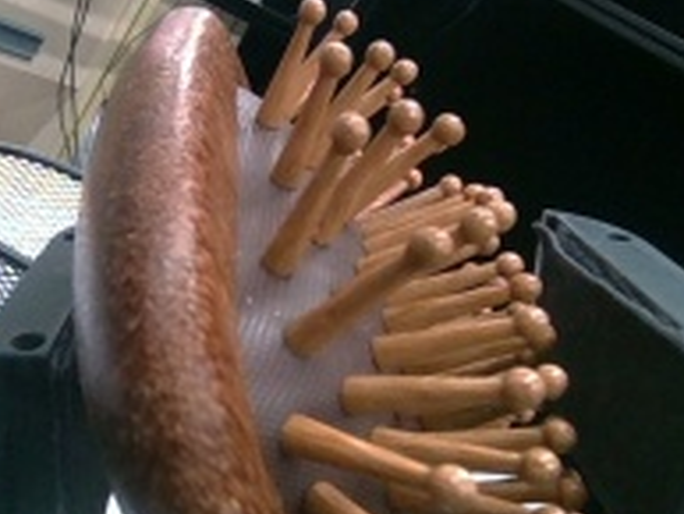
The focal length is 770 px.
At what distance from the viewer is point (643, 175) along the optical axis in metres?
1.302

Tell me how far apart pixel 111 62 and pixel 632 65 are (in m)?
1.059

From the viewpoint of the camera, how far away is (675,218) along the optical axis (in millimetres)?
1269

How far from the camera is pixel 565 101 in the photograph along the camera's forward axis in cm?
140.0

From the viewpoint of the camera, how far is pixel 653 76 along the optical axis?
4.226 ft

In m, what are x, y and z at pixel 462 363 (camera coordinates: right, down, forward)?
(0.014, 0.013, 0.095)

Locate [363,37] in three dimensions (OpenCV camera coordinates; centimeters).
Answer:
(4.0, -45.3, 158.2)

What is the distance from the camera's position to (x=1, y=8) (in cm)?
144.2

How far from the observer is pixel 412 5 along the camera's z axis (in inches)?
62.15

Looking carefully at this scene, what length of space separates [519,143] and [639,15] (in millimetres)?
292

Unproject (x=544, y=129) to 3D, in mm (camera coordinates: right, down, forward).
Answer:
(359, -232, 1427)

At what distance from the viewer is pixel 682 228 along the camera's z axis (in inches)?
49.65

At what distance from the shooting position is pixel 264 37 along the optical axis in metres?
1.501

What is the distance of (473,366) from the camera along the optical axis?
0.314 feet
